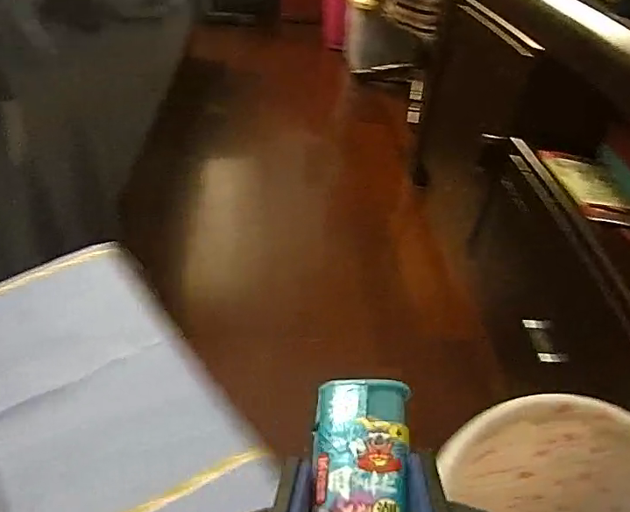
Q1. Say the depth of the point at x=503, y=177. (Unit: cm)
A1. Depth: 87.8 centimetres.

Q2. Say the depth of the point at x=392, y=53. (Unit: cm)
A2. Depth: 186.6 centimetres.

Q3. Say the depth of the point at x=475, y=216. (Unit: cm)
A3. Depth: 100.5 centimetres.

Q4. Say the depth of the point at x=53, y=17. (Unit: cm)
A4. Depth: 54.2 centimetres.

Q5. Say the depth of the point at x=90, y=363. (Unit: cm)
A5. Depth: 23.6 centimetres.

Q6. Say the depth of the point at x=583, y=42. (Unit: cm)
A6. Depth: 62.1 centimetres.

